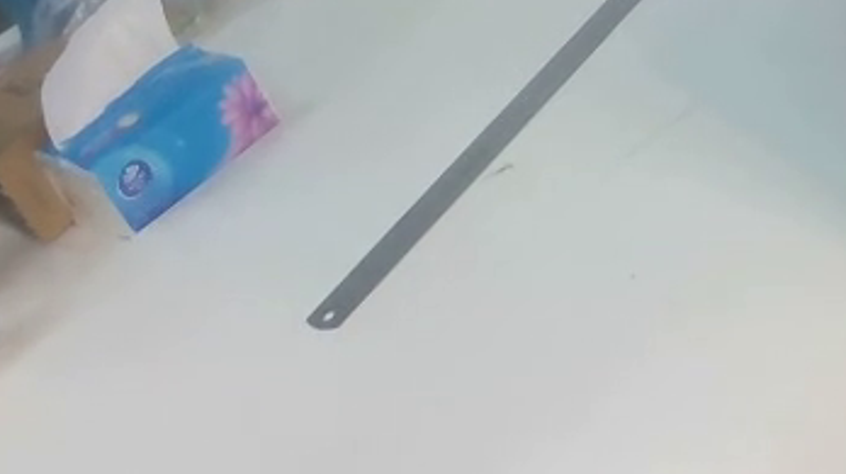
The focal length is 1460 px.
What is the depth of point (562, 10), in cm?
101.3
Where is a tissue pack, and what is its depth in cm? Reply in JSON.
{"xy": [195, 110], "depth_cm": 101.5}
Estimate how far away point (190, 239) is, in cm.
96.8
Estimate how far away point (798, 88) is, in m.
0.813
